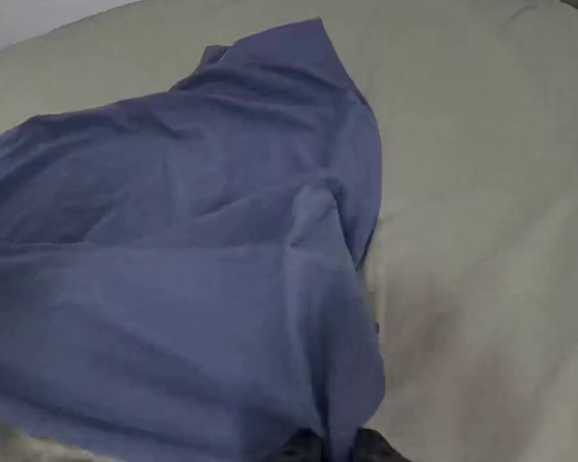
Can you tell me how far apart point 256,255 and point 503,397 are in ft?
0.514

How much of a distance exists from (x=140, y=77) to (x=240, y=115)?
0.242 metres

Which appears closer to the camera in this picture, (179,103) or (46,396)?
(46,396)

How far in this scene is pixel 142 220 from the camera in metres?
0.247

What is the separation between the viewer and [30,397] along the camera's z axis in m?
0.179

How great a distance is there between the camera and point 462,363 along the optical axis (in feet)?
0.566

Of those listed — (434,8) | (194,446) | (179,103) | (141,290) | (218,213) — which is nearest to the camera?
(194,446)

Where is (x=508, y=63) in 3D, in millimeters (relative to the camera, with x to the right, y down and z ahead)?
(255, -212, 369)

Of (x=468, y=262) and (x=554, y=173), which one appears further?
(x=554, y=173)

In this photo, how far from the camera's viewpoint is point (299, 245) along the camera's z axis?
209 mm

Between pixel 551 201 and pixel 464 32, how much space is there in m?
0.342

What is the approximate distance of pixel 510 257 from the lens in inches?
8.18

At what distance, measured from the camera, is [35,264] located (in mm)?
229

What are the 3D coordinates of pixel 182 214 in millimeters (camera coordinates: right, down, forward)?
(-72, -12, 246)

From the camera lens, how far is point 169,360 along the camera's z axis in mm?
179

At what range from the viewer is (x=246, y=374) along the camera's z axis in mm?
168

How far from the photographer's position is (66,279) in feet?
0.715

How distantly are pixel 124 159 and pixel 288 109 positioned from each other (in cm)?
13.8

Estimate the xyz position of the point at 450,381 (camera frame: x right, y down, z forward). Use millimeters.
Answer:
(82, 77, 168)

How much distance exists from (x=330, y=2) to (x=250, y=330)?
2.012 feet

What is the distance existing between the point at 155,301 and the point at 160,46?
475 millimetres

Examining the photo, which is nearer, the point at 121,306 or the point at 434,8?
the point at 121,306

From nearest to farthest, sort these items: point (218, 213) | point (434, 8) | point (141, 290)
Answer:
point (141, 290)
point (218, 213)
point (434, 8)
